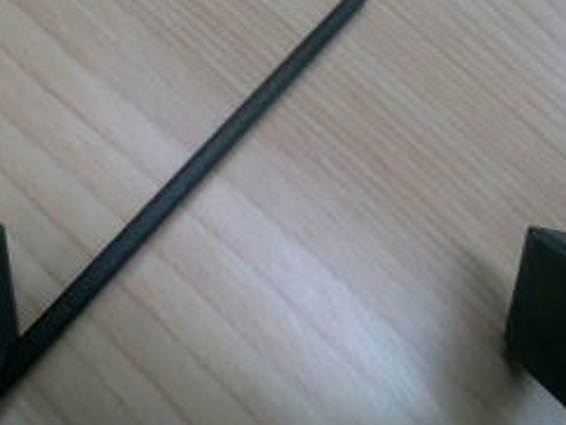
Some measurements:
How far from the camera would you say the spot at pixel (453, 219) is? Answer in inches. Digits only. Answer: 4.3
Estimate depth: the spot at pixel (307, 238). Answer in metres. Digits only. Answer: 0.103
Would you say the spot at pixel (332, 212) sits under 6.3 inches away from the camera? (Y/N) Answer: Y.
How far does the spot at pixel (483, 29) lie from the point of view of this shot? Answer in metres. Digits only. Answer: 0.128
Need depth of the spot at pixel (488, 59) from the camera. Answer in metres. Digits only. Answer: 0.125
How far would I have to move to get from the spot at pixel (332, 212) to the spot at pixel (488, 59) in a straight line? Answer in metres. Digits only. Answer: 0.055
